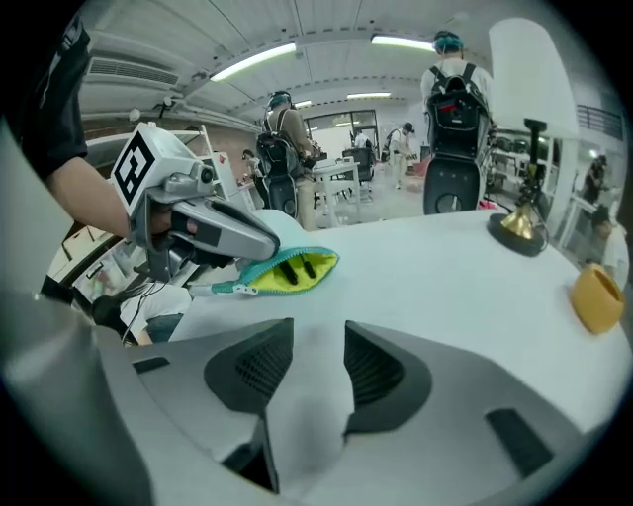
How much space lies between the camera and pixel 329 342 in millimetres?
127

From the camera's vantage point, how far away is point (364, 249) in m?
0.23

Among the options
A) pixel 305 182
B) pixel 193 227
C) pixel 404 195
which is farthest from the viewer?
pixel 404 195

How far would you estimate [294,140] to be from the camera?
1.06m

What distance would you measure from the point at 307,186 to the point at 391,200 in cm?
191.0

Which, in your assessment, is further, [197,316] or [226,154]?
[226,154]

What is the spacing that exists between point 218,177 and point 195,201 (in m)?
2.76

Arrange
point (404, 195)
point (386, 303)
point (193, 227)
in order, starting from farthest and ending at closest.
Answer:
1. point (404, 195)
2. point (386, 303)
3. point (193, 227)

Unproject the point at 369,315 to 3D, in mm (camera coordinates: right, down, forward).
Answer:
(52, 66, 141)

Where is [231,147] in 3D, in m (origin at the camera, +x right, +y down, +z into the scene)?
(-2.337, -2.780, 3.243)

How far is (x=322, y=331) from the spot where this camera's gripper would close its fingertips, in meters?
0.04

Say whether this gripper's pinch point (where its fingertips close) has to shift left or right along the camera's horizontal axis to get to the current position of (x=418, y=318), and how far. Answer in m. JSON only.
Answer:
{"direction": "right", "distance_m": 0.105}

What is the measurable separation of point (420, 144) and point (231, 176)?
6018 mm

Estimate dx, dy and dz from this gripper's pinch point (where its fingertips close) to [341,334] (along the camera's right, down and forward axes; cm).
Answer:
(2.9, 2.7, 2.5)

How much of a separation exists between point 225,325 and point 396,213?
92.25 inches

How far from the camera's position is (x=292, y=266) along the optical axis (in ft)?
0.64

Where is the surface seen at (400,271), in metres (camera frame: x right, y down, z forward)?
(0.106, 0.027, 0.181)

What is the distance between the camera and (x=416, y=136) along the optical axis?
3937 millimetres

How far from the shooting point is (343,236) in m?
0.28

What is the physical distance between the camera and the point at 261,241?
0.14m

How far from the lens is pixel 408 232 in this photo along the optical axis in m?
0.25

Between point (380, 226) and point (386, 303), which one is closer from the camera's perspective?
point (386, 303)

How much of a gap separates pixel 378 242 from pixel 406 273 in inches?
3.23

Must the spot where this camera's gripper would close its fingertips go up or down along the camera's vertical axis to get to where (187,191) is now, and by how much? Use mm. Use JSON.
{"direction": "up", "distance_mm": 111}

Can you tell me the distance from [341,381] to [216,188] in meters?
3.02

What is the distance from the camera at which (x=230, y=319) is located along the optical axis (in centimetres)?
16.5
